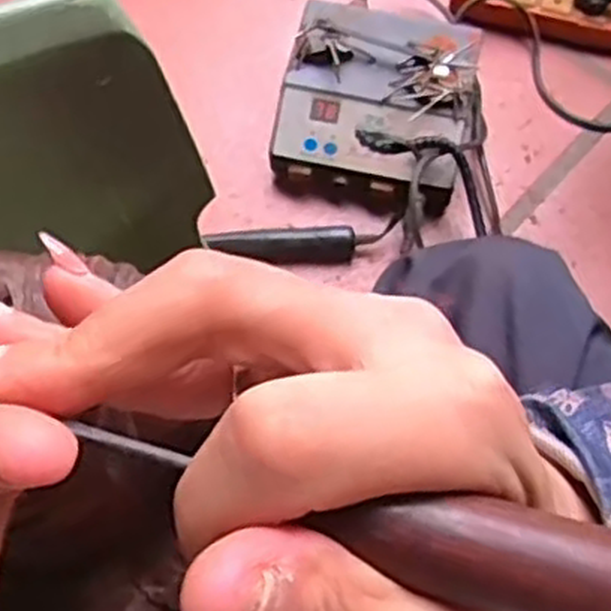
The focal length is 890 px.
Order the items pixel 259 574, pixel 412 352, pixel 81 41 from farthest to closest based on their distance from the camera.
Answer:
1. pixel 81 41
2. pixel 412 352
3. pixel 259 574

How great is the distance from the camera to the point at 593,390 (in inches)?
21.20

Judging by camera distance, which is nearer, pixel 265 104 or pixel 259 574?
pixel 259 574

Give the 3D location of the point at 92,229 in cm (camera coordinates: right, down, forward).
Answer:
(-10.6, -3.8, 44.6)

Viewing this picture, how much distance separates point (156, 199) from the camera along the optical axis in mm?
452

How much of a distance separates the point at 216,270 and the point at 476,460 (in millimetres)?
56

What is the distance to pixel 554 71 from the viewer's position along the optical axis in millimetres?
870

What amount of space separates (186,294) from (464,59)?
692 mm

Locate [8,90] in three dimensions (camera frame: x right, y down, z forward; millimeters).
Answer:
(-121, -88, 360)

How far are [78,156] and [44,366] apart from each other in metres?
0.267

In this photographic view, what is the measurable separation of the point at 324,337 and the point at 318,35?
2.211 feet

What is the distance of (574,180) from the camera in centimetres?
84.7

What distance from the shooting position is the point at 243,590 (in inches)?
5.33

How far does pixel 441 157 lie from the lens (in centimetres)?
79.1

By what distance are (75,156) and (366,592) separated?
30.1 centimetres

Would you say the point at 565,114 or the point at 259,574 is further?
the point at 565,114

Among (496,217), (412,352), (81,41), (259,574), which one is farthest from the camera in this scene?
(496,217)

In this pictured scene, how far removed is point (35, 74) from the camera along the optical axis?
361 millimetres

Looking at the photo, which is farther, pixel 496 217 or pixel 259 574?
pixel 496 217

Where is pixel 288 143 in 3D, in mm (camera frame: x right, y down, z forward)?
(-16, -150, 809)

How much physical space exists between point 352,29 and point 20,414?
0.721 meters

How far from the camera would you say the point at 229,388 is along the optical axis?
0.601ft

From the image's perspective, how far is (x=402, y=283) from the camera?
604mm
